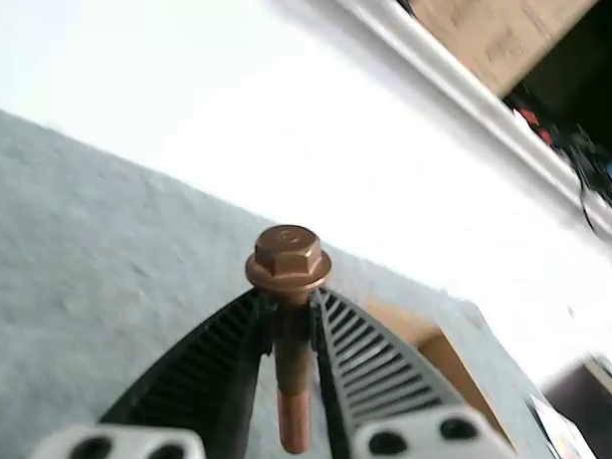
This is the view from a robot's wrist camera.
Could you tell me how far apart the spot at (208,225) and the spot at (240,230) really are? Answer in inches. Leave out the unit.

1.7

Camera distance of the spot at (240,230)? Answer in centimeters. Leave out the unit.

47.8

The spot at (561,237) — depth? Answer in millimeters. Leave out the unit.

796

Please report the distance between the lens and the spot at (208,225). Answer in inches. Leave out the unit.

17.5

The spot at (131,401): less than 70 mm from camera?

no

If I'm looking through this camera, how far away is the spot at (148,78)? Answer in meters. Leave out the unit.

0.414

